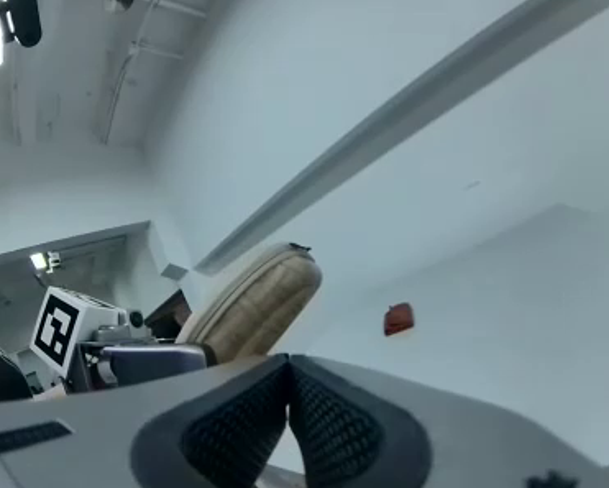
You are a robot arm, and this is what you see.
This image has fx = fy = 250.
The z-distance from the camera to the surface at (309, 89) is 42.2 inches.
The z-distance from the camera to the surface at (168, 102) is 73.3 inches.
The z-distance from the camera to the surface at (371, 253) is 49.4 inches.
